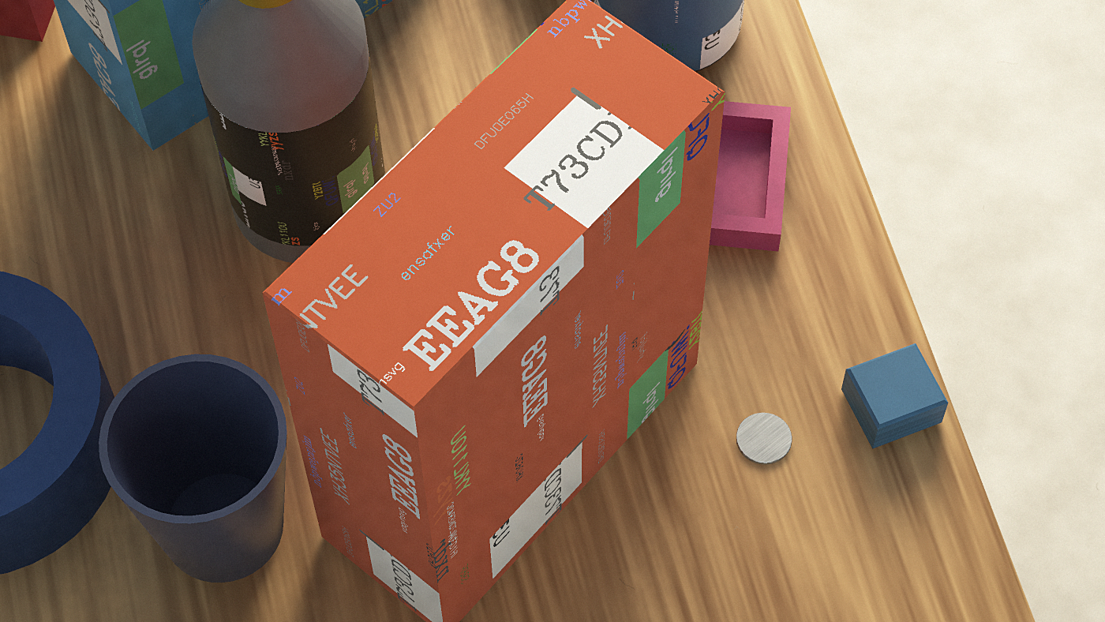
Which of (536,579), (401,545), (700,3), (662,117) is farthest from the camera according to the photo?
(700,3)

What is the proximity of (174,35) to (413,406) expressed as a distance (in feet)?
0.962

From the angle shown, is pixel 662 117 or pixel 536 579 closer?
pixel 662 117

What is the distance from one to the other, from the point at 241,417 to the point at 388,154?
16.5 cm

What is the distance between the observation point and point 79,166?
0.980 metres

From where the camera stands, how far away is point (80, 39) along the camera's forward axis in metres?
0.973

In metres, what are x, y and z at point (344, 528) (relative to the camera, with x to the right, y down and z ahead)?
(-0.079, 0.082, 0.862)

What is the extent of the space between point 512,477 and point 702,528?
10.7 cm

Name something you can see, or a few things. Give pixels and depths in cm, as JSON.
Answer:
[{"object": "box", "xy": [502, 308], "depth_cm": 71.9}, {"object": "block", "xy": [894, 395], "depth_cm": 90.1}]

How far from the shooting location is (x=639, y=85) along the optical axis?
75.9 centimetres

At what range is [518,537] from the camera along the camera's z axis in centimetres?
87.4

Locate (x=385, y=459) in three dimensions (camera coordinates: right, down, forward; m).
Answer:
(-0.056, 0.049, 0.760)

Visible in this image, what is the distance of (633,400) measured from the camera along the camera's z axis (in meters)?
0.888

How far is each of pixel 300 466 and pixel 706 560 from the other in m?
0.167

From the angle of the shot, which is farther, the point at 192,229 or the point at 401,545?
the point at 192,229

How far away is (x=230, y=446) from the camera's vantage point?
888 mm

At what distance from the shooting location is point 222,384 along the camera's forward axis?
0.853 m

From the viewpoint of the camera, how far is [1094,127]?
1.822m
